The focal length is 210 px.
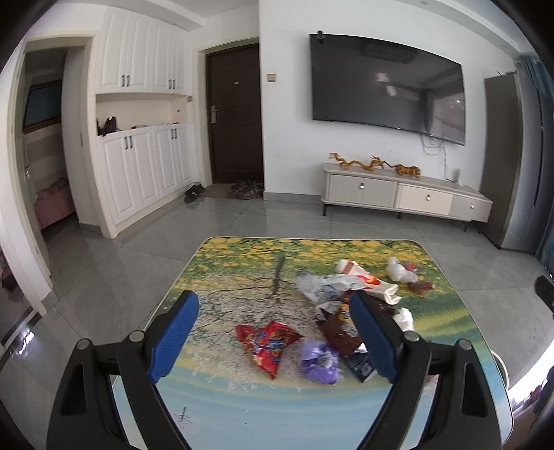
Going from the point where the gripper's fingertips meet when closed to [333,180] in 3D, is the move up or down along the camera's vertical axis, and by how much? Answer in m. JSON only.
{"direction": "up", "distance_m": 0.465}

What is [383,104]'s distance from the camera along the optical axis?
1.425 m

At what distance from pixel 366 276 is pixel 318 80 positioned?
70.90 inches

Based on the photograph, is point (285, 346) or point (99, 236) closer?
point (285, 346)

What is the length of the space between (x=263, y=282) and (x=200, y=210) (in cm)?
182.9

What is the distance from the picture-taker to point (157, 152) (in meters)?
1.957

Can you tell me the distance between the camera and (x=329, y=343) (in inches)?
9.35

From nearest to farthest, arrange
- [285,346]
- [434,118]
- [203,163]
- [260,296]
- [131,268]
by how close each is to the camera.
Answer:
[285,346]
[260,296]
[131,268]
[434,118]
[203,163]

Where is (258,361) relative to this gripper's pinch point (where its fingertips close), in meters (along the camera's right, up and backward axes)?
(-0.019, -0.123, -0.096)

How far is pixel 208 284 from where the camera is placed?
0.397 metres

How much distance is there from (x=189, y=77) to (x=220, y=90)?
48.9 cm

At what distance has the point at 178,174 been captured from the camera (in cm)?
237.8

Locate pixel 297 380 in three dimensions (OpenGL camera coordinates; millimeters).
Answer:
(30, -187, -223)

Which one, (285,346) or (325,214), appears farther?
(325,214)

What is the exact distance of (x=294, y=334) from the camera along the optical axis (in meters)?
0.276

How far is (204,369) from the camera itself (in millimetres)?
234

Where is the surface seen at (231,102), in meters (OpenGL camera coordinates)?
(-0.564, 1.707, -2.369)

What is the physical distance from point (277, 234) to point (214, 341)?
50.36 inches

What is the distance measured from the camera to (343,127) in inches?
65.48

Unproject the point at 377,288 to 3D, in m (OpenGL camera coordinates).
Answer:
(0.180, -0.097, -0.332)

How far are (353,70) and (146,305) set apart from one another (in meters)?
2.277

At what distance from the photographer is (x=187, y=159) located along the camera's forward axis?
2.502 m

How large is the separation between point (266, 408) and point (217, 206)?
2.069 meters

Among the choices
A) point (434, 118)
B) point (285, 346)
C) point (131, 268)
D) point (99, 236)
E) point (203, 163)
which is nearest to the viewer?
point (285, 346)

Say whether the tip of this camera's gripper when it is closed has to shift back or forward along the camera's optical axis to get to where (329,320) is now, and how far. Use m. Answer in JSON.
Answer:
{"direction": "forward", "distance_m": 0.135}

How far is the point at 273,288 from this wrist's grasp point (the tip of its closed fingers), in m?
0.266

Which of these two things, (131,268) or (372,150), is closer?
(131,268)
